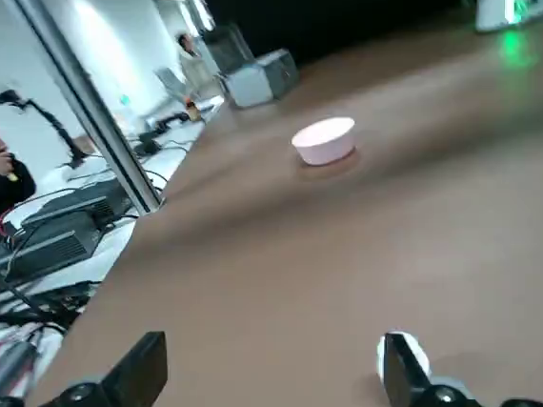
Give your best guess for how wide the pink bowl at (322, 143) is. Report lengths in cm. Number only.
9.6
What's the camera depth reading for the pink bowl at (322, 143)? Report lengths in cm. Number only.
64.0
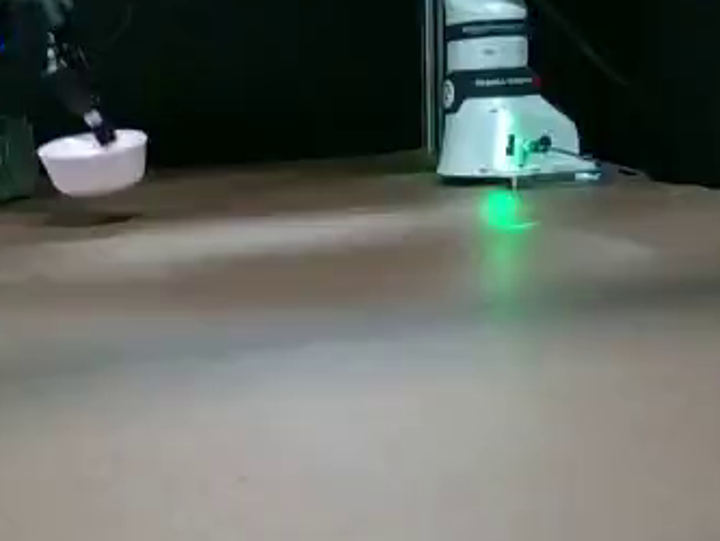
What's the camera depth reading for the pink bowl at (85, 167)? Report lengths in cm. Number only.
88.4
